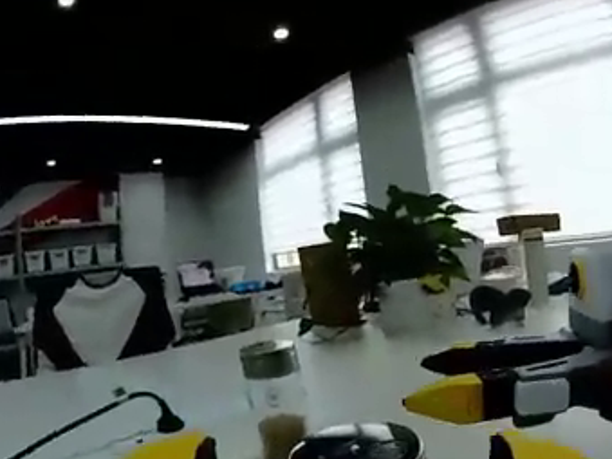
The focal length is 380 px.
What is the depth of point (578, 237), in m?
1.99
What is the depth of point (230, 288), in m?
3.46
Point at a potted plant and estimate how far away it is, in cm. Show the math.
Location: (403, 244)
Edge pixels: (356, 281), (455, 225)
Span in the image = sqrt((455 - 356)**2 + (281 - 225)**2) = 114 px
Physical span ~ 28.3 cm
Depth = focal length * physical span / span in the image = 380 * 28.3 / 114 = 94.3 cm
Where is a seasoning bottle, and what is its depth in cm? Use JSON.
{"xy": [269, 365], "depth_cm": 32.7}
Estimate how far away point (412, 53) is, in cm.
265.7
